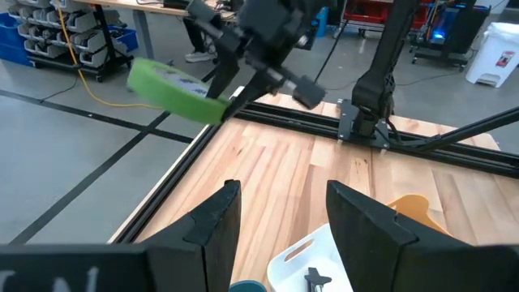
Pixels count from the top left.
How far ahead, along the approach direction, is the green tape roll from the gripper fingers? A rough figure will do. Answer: about 16 cm
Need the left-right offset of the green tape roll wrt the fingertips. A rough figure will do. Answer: 11 cm to the left
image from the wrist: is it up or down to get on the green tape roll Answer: up
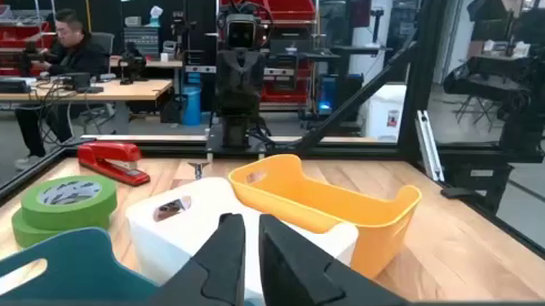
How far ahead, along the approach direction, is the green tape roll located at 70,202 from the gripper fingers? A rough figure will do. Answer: about 32 cm
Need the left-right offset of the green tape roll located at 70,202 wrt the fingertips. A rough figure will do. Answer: 20 cm to the left
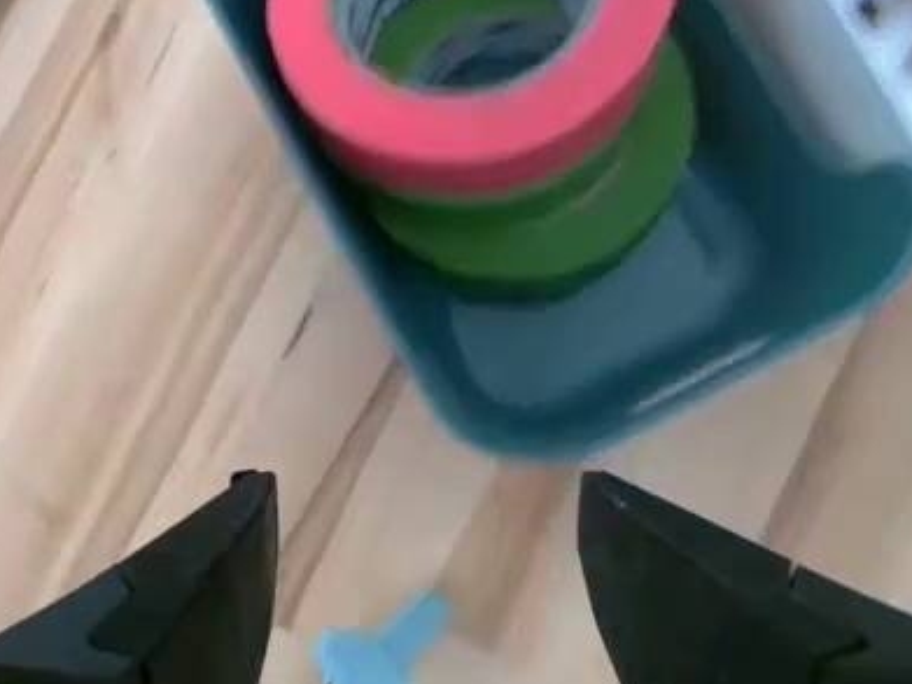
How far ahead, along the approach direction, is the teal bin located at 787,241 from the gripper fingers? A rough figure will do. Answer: about 16 cm
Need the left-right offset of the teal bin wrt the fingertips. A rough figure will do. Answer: 13 cm to the right
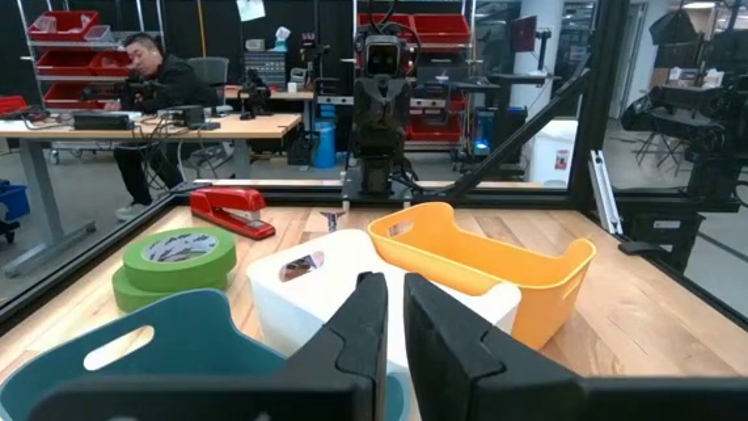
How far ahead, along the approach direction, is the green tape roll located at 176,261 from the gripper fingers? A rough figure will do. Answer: about 31 cm
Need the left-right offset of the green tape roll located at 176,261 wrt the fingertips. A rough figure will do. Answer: 21 cm to the left
